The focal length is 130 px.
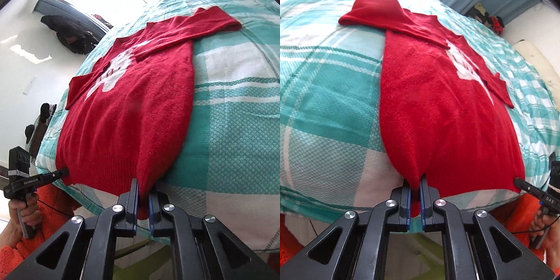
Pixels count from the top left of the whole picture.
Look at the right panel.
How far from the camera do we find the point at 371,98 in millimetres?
105

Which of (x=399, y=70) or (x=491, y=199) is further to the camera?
(x=491, y=199)

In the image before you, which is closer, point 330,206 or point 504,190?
point 330,206

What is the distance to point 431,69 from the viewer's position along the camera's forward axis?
0.15m

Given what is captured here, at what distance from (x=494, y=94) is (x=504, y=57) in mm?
845

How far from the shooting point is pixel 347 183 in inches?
3.74

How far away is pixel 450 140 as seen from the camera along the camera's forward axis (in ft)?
0.43

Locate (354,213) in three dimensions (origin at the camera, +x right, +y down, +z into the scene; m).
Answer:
(-0.038, 0.043, 0.062)

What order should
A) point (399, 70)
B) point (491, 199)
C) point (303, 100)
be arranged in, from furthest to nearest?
point (491, 199)
point (399, 70)
point (303, 100)

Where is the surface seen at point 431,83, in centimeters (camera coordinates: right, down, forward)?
(1.4, -6.4, 14.2)

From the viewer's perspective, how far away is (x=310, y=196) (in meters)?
0.09

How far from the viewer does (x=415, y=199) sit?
0.320 ft

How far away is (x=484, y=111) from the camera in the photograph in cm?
18.6

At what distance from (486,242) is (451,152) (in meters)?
0.09

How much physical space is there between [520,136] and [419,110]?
38.6cm

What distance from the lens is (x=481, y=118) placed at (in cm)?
17.7

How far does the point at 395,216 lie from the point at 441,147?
0.08 meters
